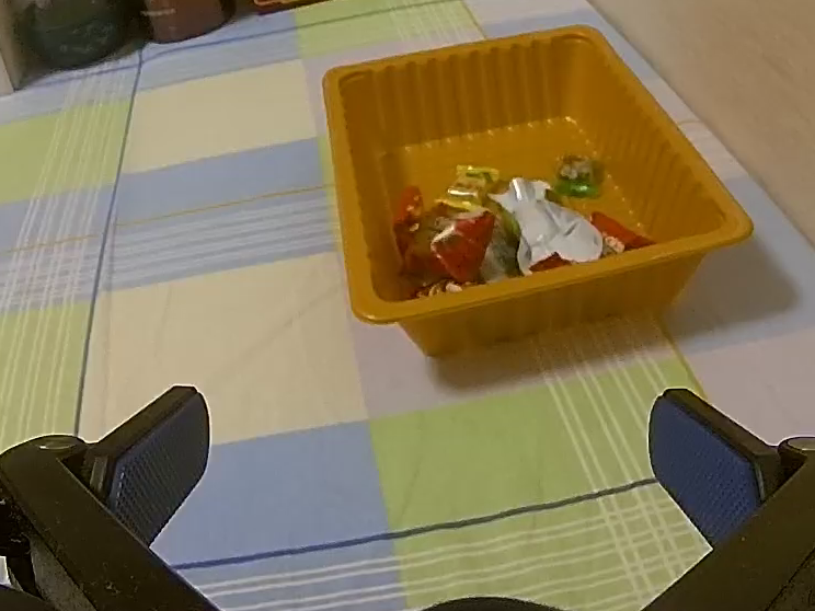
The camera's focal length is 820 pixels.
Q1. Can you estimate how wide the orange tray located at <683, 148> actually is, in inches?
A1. approx. 8.4 inches

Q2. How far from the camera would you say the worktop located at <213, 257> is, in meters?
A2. approx. 0.550 meters

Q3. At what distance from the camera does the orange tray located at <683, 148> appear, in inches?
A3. approx. 18.7 inches

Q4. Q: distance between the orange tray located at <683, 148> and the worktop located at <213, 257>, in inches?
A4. approx. 12.5 inches

